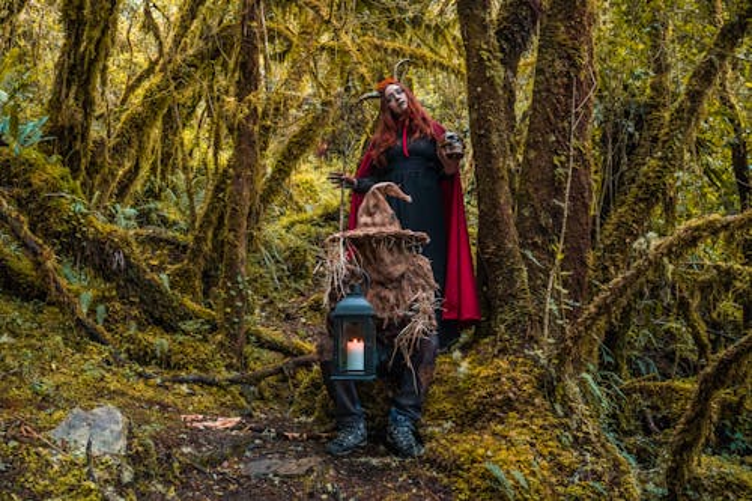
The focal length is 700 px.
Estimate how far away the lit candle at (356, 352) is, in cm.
402.0
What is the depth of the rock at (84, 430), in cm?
341.8
